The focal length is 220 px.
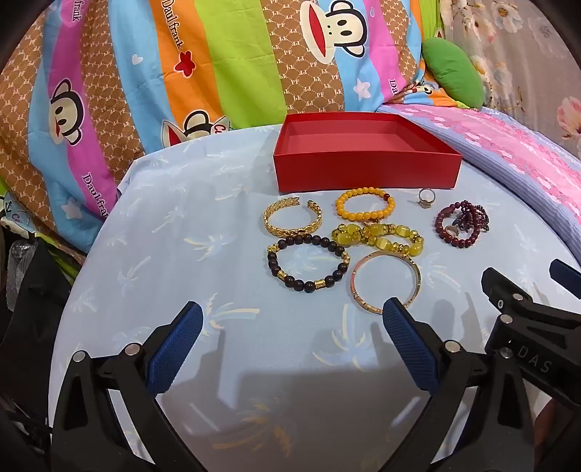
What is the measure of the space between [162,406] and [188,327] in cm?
7.9

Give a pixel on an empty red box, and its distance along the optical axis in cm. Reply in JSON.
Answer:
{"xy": [363, 171], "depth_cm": 23.7}

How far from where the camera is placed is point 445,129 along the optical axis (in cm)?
34.7

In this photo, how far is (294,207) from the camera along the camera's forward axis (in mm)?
242

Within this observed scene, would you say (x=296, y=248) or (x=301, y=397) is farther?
(x=296, y=248)

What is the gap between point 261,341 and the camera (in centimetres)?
13.6

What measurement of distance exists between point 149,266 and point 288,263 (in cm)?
14.6

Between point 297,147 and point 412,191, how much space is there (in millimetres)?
219

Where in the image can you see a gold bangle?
[387,281]

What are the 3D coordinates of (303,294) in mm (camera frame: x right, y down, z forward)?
(9, 43, 161)

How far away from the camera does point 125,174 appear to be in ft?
1.490

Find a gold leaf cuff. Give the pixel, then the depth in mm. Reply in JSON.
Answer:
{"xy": [292, 217], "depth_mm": 230}

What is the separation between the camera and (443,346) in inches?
2.42

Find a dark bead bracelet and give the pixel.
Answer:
(309, 263)

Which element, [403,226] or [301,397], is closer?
[301,397]

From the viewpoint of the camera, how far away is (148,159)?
41.9 cm

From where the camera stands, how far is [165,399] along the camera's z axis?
10.2 cm

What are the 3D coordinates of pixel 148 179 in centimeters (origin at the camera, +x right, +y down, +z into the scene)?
(-28.7, -11.4, 37.7)

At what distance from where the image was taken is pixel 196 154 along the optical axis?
1.369 feet

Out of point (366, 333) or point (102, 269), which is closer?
point (366, 333)

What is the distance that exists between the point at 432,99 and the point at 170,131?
31.28 inches

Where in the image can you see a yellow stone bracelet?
[378, 238]

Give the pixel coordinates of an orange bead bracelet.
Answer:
(365, 208)
